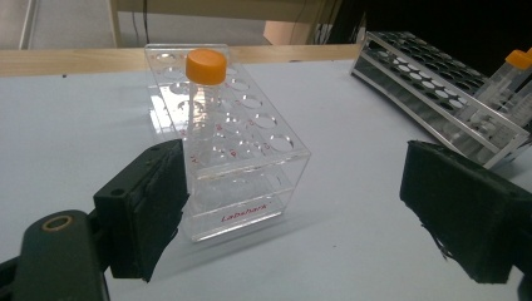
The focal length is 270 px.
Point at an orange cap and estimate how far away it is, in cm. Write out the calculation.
Pixel: (206, 68)
Edges: (186, 67), (226, 67)
Size in pixels = 226 − 186 = 40 px
Real size ≈ 2.0 cm
Depth = focal length × real size / size in pixels = 270 × 2.0 / 40 = 13.5 cm
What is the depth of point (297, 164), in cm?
19.4
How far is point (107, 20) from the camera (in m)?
1.914
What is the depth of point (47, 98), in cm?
26.5
